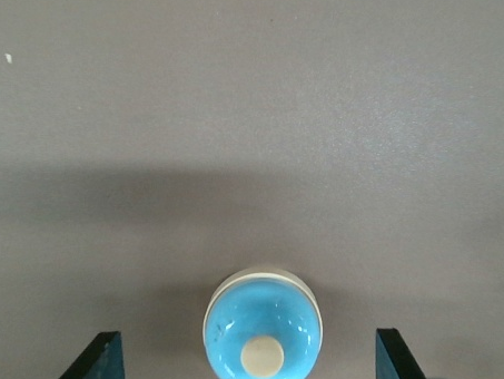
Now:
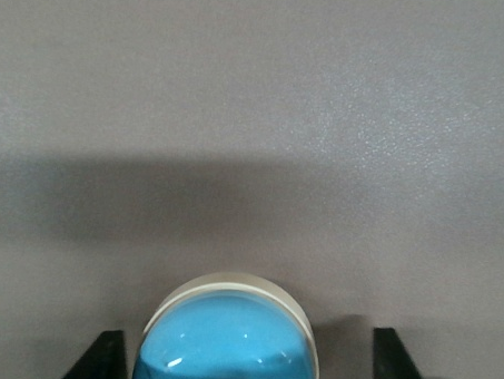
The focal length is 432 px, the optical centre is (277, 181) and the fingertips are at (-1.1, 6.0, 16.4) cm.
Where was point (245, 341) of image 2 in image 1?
[278, 308]
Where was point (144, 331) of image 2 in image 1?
[210, 302]
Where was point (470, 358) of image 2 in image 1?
[422, 323]
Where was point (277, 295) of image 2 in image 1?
[295, 281]
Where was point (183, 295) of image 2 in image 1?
[234, 281]
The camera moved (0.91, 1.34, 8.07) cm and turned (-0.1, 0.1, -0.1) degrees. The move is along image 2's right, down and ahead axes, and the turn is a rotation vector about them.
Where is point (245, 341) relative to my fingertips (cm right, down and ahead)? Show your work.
In image 1: (278, 308)
Lens distortion: small
With the camera's turn undone = (278, 308) rotated by (0.1, -0.1, 0.1) degrees = (277, 307)
Shift in y = 307 − 341 = -34 px
Pixels from centre = 307 − 181 = 126 px
Depth = (focal length × move down − pixels from centre × move ahead) ÷ shift = (432 × 1.34 − 126 × 8.07) ÷ (-34) = (578.88 − 1016.82) ÷ (-34) = -437.94 ÷ (-34) = 12.9 cm
Right of the camera = (x − centre x) × depth ÷ focal length = (245 − 277) × 12.9 ÷ 432 = -1.0 cm
Down from the camera = (y − centre y) × depth ÷ focal length = (341 − 181) × 12.9 ÷ 432 = 4.8 cm
From the fingertips = (right, down, depth) − fingertips = (-1.0, 4.8, 12.9) − (-1.1, 6.0, 16.4) = (0.1, -1.2, -3.5) cm
Between the fingers? maybe
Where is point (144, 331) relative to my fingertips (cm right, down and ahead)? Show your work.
In image 1: (210, 302)
Lens distortion: small
With the camera's turn undone = (210, 302) rotated by (0.1, -0.1, 0.1) degrees = (209, 301)
Shift in x = 209 − 144 = 65 px
Pixels from centre = 209 − 277 = -68 px
Depth = (focal length × move right − pixels from centre × move ahead) ÷ shift = (432 × 0.91 − (-68) × 8.07) ÷ 65 = (393.12 − (-548.76)) ÷ 65 = 941.88 ÷ 65 = 14.5 cm
Right of the camera = (x − centre x) × depth ÷ focal length = (144 − 277) × 14.5 ÷ 432 = -4.5 cm
Down from the camera = (y − centre y) × depth ÷ focal length = (331 − 181) × 14.5 ÷ 432 = 5.0 cm
From the fingertips = (right, down, depth) − fingertips = (-4.5, 5.0, 14.5) − (-1.1, 6.0, 16.4) = (-3.4, -1.0, -1.9) cm
Between the fingers? maybe
